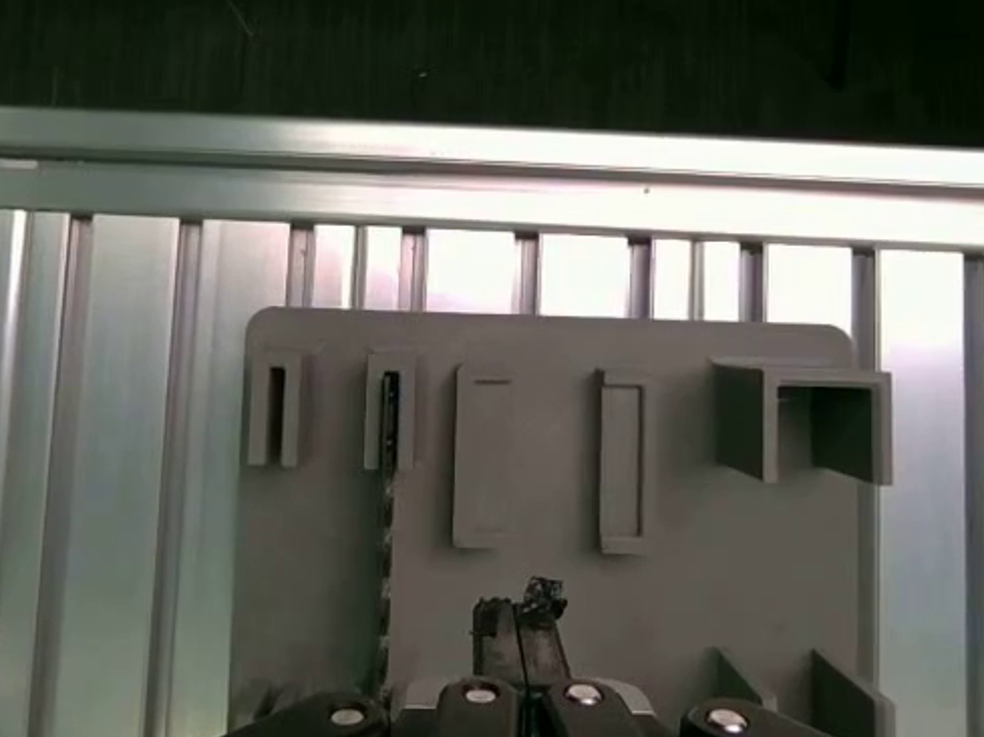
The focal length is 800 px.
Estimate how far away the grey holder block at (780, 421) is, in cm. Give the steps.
Actual size ~ 5.0 cm
Edges: (718, 420), (891, 423)
Size in the image = sqrt((891 - 718)**2 + (423 - 420)**2) = 173 px
Depth = focal length * actual size / size in the image = 800 * 5.0 / 173 = 23.1 cm
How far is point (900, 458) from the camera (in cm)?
27.2
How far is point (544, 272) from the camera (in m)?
0.278
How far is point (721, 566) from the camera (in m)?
0.265
